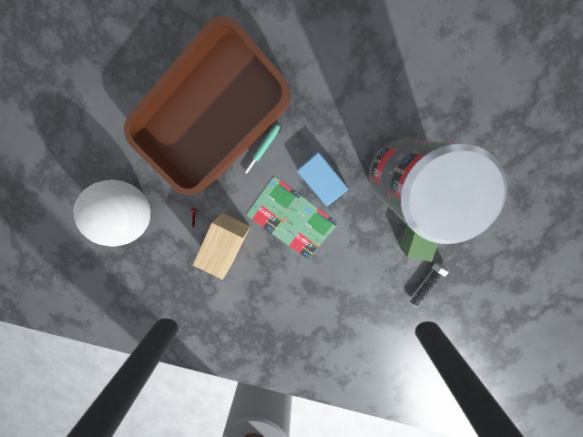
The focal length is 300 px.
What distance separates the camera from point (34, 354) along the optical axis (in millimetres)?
1197

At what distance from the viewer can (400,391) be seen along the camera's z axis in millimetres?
384

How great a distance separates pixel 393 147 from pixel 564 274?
0.249 metres

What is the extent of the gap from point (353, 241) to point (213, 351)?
0.752 feet

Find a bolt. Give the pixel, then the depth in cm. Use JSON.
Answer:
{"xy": [193, 216], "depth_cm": 32.9}

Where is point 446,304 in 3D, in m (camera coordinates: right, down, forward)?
(0.179, 0.099, 0.346)

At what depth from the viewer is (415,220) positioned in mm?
196

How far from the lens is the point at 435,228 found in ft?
0.645

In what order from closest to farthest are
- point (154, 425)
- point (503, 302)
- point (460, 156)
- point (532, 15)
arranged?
point (460, 156), point (532, 15), point (503, 302), point (154, 425)

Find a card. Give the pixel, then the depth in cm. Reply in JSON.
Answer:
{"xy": [291, 218], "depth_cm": 32.7}

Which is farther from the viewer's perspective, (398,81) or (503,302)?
(503,302)

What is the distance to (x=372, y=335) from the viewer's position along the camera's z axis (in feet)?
1.192

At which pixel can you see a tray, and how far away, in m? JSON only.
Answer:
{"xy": [207, 107], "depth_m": 0.298}

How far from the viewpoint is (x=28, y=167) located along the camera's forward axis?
0.331 metres

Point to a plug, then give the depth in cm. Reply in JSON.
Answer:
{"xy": [263, 146], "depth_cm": 30.1}

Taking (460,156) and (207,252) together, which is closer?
(460,156)

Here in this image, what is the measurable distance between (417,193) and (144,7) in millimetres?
296

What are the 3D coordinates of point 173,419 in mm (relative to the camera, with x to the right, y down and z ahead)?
(-490, 835, 1247)

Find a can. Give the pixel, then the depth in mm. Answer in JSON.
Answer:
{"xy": [440, 188], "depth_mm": 189}

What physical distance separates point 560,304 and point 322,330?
0.268m

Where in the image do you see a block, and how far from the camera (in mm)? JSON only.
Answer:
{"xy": [322, 178], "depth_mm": 298}

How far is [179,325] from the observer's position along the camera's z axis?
37.7cm

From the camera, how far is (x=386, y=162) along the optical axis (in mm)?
250
